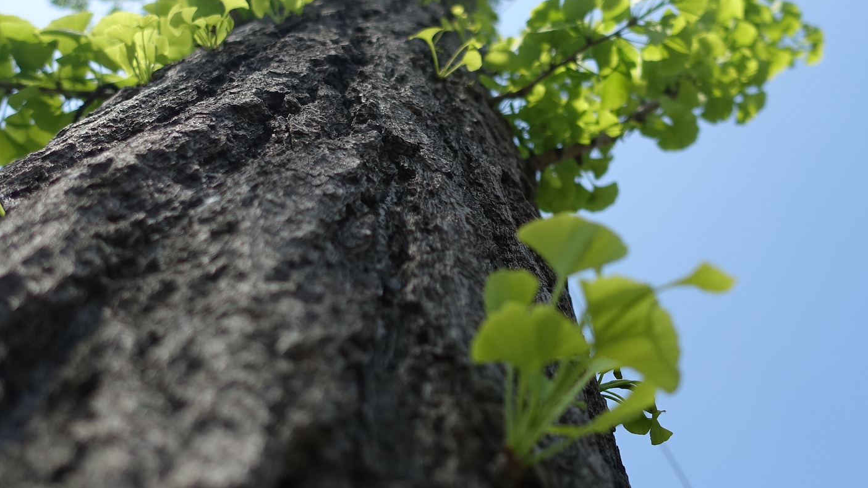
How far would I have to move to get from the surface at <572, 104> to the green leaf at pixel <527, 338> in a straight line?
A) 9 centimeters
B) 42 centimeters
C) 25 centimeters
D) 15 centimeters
B)
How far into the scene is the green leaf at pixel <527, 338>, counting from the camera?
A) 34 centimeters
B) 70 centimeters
A)
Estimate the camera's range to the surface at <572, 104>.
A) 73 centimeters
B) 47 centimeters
A)
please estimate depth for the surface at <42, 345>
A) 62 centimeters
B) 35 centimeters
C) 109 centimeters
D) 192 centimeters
B)
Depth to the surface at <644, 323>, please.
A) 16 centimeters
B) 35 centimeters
B)
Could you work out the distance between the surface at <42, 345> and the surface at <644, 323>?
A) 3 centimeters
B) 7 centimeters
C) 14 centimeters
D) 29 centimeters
D)
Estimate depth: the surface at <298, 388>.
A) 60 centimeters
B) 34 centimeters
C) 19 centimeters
B)
